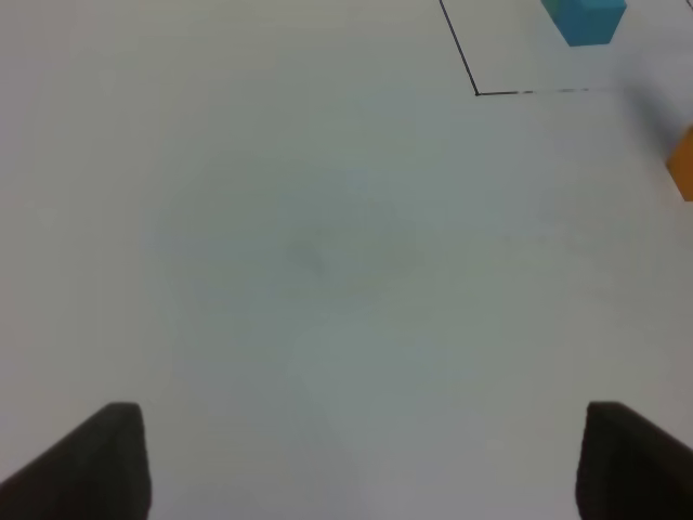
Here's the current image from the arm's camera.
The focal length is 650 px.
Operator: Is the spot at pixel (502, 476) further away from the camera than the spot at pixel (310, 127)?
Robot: No
